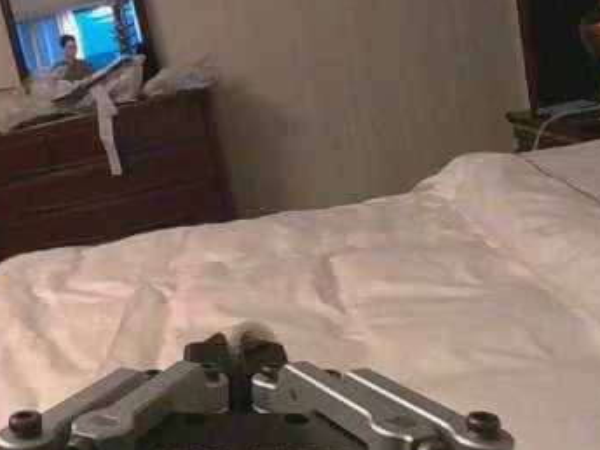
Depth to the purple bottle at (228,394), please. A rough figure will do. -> no purple bottle in this image
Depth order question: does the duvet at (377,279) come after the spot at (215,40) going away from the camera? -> no
